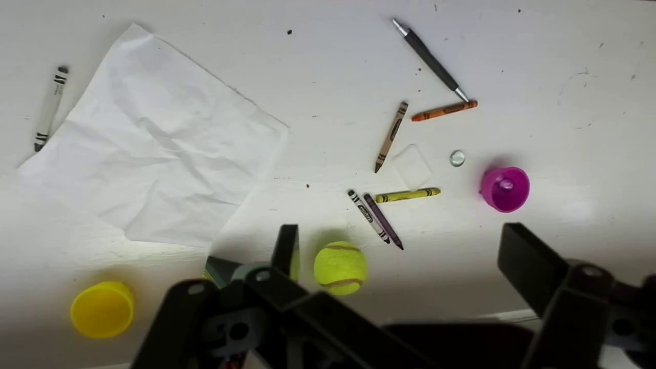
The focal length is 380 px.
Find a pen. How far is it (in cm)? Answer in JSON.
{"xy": [431, 59], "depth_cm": 45.1}
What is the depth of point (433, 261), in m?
0.520
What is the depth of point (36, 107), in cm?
37.6
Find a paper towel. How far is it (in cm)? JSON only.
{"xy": [169, 148], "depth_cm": 40.7}
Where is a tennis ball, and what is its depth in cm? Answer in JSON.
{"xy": [340, 268], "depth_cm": 42.2}
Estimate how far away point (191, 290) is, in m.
0.105
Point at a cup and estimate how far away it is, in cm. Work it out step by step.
Pixel: (494, 190)
Endpoints: (479, 186), (529, 191)
Size in pixels = sqrt((529 - 479)^2 + (191 - 186)^2) = 50 px
Physical size ≈ 6.3 cm
Depth = focal length * physical size / size in pixels = 380 * 6.3 / 50 = 47.9 cm
